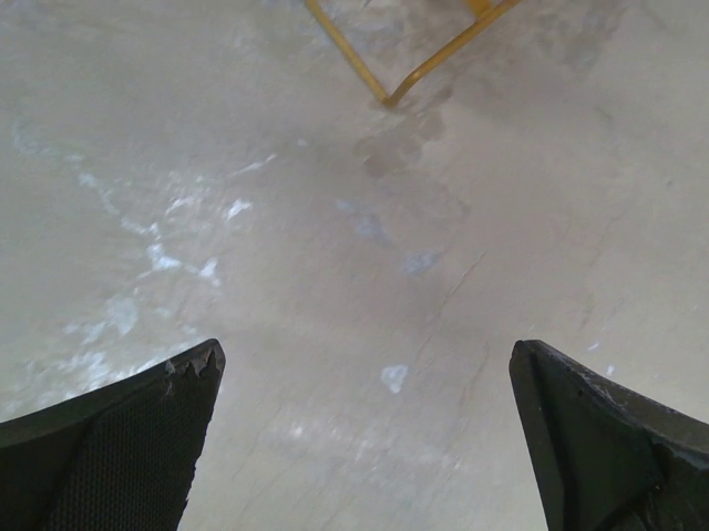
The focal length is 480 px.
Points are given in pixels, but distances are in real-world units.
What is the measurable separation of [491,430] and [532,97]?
0.215m

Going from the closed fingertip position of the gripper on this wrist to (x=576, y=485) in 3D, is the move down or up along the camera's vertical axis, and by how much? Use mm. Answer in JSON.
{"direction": "down", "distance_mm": 24}

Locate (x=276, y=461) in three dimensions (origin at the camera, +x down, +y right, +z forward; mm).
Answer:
(114, -44, 279)

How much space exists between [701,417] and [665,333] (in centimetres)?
7.2

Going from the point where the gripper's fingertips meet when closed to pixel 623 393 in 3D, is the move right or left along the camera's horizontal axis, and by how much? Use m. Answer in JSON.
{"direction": "right", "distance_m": 0.050}

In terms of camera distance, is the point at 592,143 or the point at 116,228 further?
the point at 592,143

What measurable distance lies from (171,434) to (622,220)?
0.302 m

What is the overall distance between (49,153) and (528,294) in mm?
282

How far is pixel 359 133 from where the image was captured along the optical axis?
0.280 metres

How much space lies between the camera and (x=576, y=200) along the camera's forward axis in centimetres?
30.1

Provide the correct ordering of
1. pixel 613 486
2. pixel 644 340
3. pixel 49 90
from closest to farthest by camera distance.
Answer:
pixel 613 486
pixel 49 90
pixel 644 340

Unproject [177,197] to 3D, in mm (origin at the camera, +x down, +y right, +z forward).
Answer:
(-37, -95, 268)

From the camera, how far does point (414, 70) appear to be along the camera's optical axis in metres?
0.284

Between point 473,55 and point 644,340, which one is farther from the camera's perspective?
point 644,340

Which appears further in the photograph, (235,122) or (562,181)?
(562,181)

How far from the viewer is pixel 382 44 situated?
281mm

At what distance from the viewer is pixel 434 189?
11.31 inches

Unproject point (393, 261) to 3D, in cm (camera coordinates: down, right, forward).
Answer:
(-0.2, 2.4, 28.5)

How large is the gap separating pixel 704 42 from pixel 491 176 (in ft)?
0.629

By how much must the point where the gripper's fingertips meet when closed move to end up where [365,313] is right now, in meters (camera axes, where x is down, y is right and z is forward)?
(0.002, 0.000, 0.135)

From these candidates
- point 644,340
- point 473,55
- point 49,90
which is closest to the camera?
point 49,90

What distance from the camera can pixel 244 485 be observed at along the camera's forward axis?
27.7 centimetres

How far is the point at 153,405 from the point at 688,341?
351 millimetres

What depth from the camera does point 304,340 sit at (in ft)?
0.915

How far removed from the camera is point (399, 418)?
28.8 centimetres

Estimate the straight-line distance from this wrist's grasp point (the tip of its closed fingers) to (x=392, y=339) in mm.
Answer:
140

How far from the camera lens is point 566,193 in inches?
11.80
